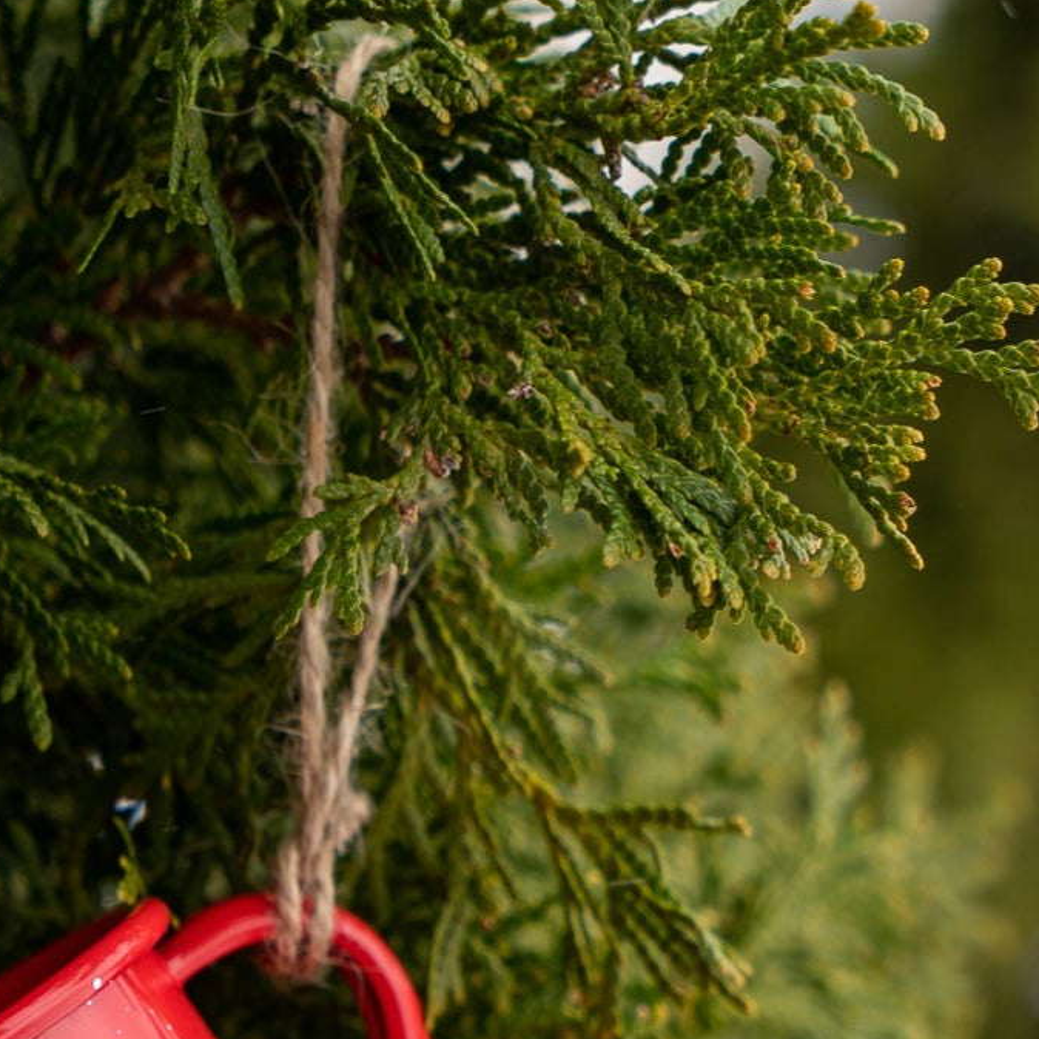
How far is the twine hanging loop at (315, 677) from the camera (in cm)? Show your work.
Edges: (380, 33), (321, 974)
Physical span ≈ 8.6 cm
Span in the image = √((380 − 321)² + (974 − 33)²) = 943 px
Focal length ≈ 5390 px
Depth = focal length × physical span ÷ span in the image = 5390 × 8.6 ÷ 943 = 49.2 cm
